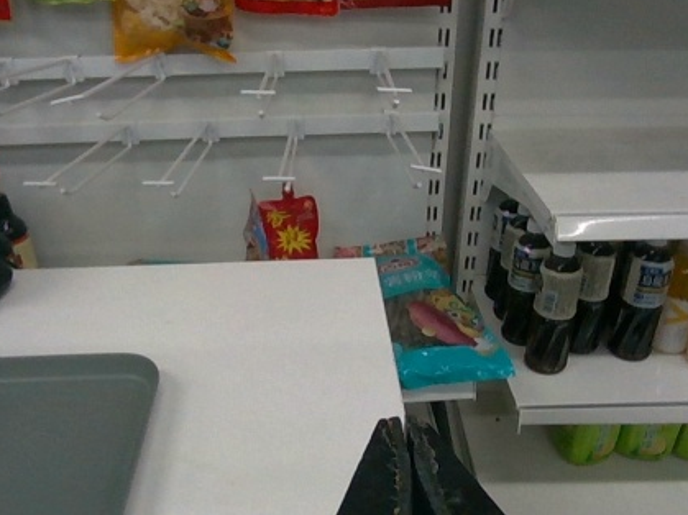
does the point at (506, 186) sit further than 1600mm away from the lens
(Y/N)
N
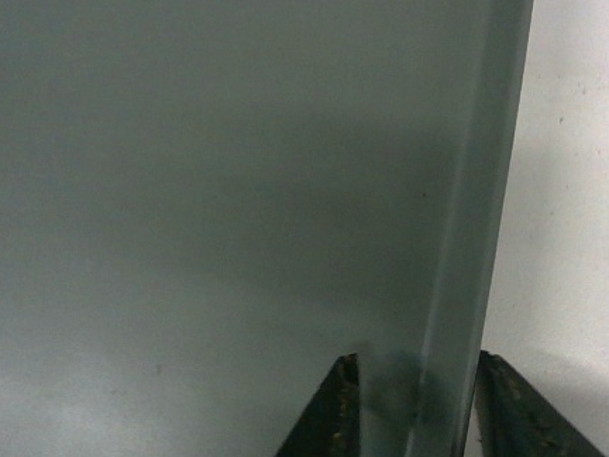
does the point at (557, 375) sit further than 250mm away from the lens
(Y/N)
N
